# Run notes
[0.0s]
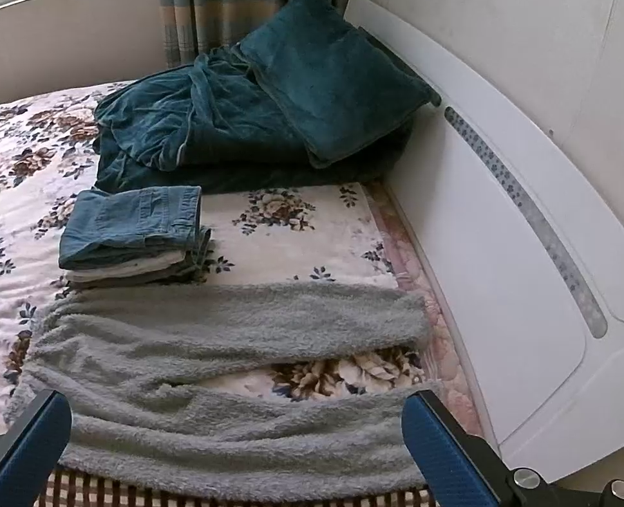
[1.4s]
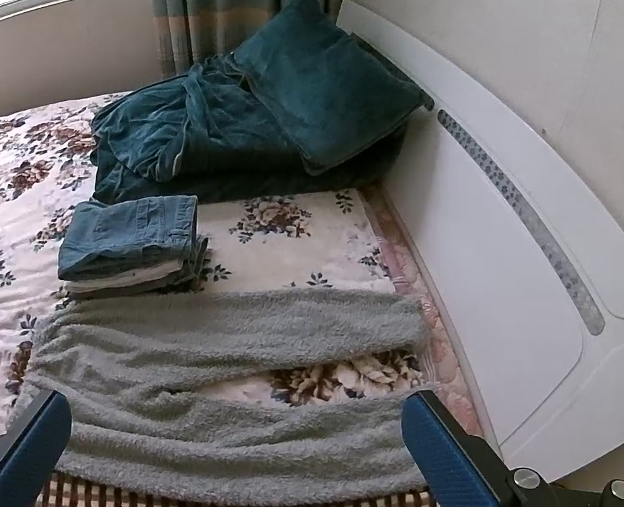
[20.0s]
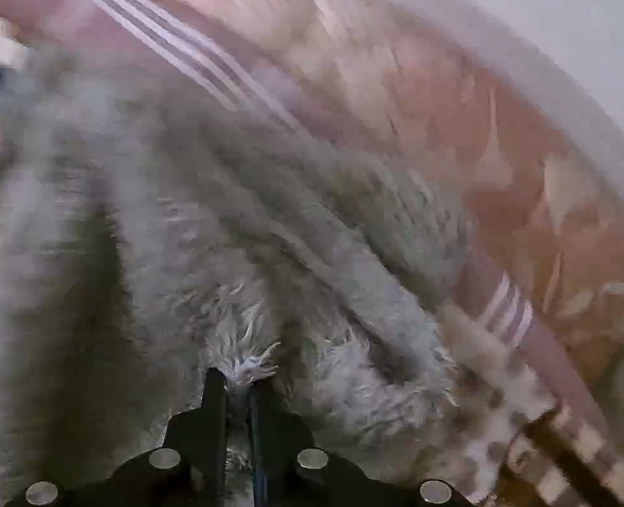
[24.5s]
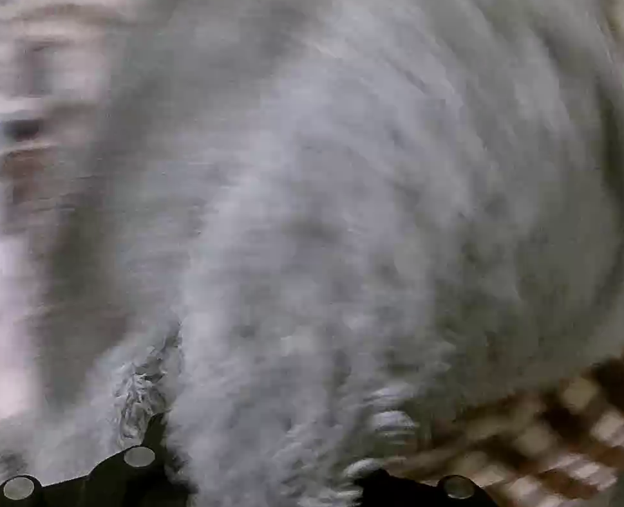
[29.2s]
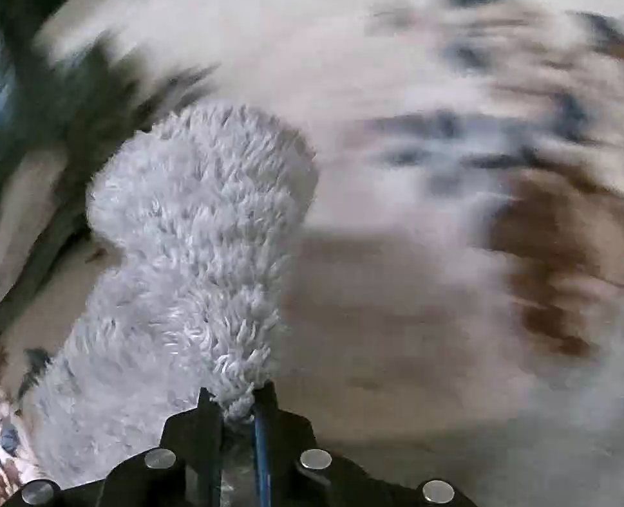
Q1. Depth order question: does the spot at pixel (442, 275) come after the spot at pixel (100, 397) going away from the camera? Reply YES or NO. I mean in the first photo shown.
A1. YES

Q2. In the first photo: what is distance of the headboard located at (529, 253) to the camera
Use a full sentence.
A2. The camera depth at the headboard located at (529, 253) is 68.0 centimetres.

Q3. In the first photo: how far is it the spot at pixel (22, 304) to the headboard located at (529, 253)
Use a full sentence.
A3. The headboard located at (529, 253) lies at a distance from the spot at pixel (22, 304) of about 104.5 centimetres.

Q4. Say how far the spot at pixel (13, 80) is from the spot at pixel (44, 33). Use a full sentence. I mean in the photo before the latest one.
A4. Between the spot at pixel (13, 80) and the spot at pixel (44, 33), the distance is 2.9 centimetres.

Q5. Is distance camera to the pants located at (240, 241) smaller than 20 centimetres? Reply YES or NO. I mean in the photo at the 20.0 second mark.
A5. YES

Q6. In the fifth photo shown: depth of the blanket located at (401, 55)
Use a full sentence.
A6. The blanket located at (401, 55) is at a depth of 18.3 centimetres.

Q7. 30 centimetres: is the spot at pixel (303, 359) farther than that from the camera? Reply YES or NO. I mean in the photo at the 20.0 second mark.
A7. NO

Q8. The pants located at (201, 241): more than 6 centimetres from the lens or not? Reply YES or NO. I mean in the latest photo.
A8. YES

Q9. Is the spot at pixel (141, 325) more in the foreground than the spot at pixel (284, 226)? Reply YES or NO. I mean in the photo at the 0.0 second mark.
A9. YES

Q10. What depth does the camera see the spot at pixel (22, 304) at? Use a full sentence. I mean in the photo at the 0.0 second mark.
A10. The camera is separated from the spot at pixel (22, 304) by 68.7 centimetres.

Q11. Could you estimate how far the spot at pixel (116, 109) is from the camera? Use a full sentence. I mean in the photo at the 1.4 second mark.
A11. The spot at pixel (116, 109) appears at a camera distance of 111.1 centimetres.

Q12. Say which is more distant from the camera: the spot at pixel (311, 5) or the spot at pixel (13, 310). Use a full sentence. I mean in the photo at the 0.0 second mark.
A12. From the camera's viewpoint, the farther of the spot at pixel (311, 5) and the spot at pixel (13, 310) is the spot at pixel (311, 5).

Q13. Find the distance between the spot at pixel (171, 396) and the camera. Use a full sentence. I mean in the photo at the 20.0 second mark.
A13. The camera depth at the spot at pixel (171, 396) is 12.2 centimetres.

